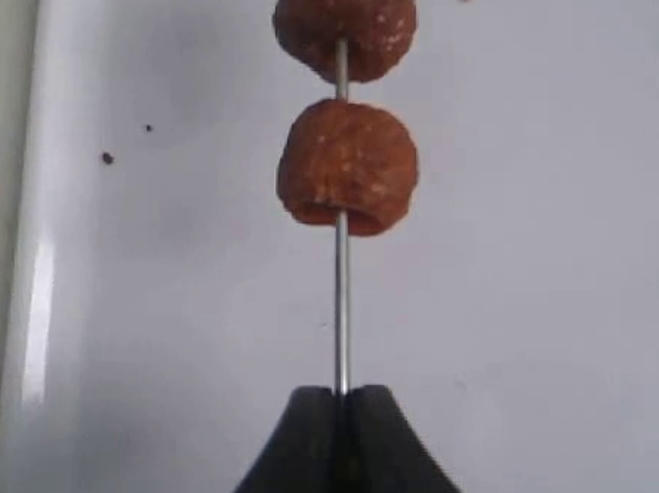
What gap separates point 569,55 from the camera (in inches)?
6.82

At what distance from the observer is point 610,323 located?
0.16m

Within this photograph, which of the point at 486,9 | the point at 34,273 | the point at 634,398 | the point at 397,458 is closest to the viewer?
the point at 397,458

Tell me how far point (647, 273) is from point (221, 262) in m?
0.10

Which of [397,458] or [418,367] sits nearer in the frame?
[397,458]

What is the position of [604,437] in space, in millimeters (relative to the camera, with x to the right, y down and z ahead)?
(59, 41, 157)

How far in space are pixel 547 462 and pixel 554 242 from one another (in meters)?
0.05

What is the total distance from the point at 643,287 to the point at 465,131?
2.15 inches

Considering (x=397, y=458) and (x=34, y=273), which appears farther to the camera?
(x=34, y=273)

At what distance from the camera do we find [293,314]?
185 millimetres

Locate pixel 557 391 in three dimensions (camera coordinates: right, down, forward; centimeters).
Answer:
(5.0, 3.2, 16.2)

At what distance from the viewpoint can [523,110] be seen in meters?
0.17

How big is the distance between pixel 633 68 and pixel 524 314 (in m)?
0.06

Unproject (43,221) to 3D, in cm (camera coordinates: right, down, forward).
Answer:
(-8.1, -0.7, 21.0)

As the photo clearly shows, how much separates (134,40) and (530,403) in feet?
0.49

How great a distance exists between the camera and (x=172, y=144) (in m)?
0.21

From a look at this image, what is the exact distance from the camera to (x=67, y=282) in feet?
0.68

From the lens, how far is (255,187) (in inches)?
7.67

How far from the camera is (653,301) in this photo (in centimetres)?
15.8

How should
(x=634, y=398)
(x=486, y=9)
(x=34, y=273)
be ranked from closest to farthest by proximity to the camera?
(x=634, y=398) → (x=486, y=9) → (x=34, y=273)

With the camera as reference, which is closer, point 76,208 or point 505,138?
point 505,138

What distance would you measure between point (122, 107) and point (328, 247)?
0.08 meters

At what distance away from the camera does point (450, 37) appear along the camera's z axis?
184 millimetres
